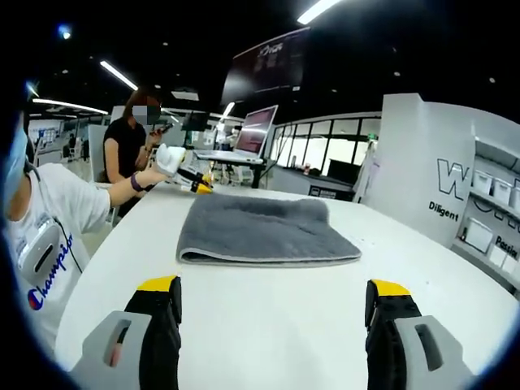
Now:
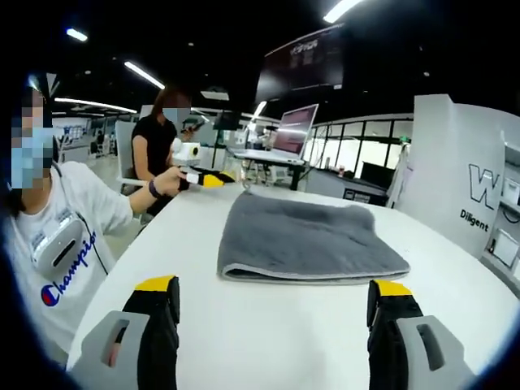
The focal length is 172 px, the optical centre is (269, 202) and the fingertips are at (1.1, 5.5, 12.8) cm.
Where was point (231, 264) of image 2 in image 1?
[186, 248]
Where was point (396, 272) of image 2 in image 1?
[346, 257]
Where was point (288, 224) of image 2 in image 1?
[243, 218]
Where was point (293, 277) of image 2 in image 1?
[241, 260]
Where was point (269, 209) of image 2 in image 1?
[226, 205]
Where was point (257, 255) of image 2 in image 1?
[209, 241]
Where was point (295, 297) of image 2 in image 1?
[242, 277]
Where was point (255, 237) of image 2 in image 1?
[210, 228]
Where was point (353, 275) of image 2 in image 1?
[297, 259]
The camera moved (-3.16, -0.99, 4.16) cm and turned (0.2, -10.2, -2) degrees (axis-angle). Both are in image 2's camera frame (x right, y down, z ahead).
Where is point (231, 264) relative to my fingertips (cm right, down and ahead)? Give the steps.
In image 1: (186, 248)
Lens distortion: too large to triangulate
Depth ~ 18.8 cm
Right of the camera ~ -4.4 cm
Down from the camera ~ 7.2 cm
From the fingertips = (right, down, depth) - fingertips = (-4.4, 7.2, 18.8) - (1.1, 5.5, 12.8) = (-5.5, 1.7, 6.0) cm
Between the fingers? no
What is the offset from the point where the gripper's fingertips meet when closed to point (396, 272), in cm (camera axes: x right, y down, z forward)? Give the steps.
In image 1: (346, 257)
Lens distortion: too large to triangulate
Depth ~ 22.4 cm
Right of the camera ~ 22.6 cm
Down from the camera ~ 12.4 cm
From the fingertips = (right, down, depth) - fingertips = (22.6, 12.4, 22.4) - (1.1, 5.5, 12.8) = (21.5, 6.9, 9.6) cm
Between the fingers? no
